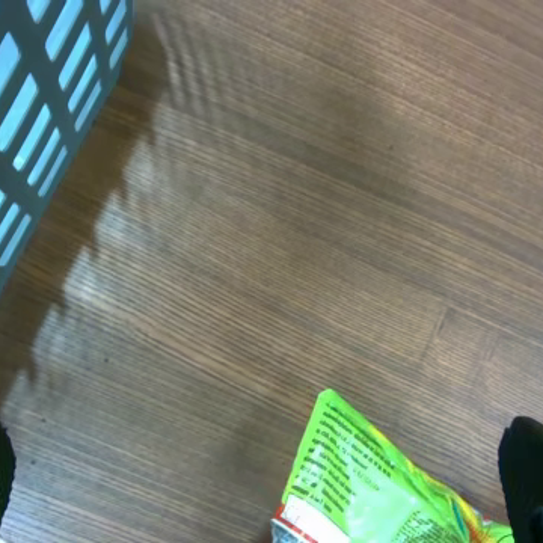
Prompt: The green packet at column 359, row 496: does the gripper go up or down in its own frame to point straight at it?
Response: down

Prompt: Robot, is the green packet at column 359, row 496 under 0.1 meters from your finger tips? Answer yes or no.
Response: no

